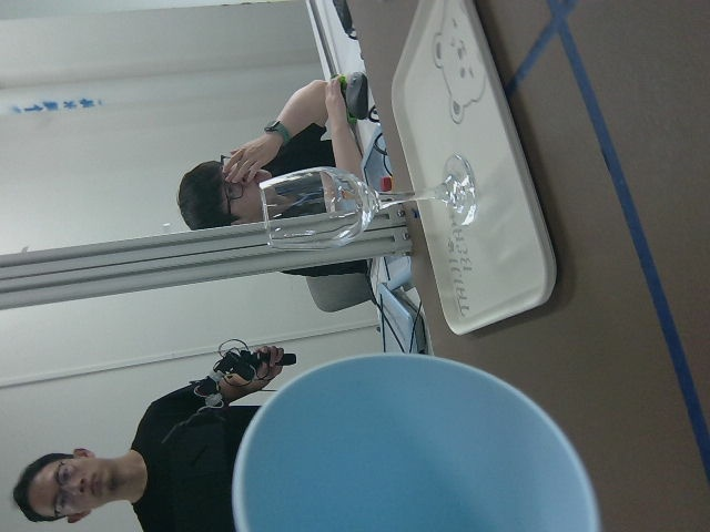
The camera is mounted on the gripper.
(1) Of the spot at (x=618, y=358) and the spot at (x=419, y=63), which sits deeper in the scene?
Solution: spot at (x=419, y=63)
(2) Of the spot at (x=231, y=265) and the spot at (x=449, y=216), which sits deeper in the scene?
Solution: spot at (x=231, y=265)
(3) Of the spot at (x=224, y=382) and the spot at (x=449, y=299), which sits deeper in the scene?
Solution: spot at (x=224, y=382)
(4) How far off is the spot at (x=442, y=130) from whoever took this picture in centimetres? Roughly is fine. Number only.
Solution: 54
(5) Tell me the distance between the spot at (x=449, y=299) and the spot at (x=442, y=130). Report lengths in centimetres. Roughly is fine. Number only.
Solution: 18
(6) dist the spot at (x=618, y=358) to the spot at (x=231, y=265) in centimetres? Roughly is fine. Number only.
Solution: 45
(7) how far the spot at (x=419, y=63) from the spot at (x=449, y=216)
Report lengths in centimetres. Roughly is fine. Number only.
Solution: 17
